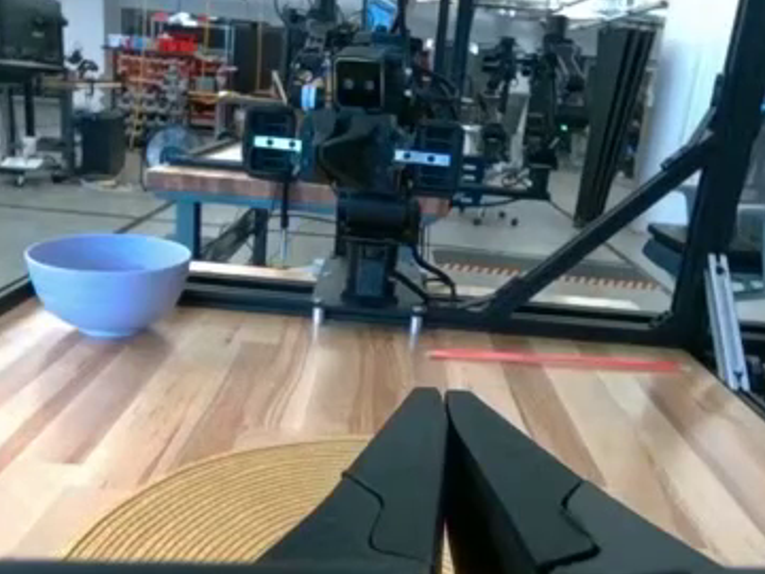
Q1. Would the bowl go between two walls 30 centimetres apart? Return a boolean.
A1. true

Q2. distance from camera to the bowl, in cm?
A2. 63 centimetres

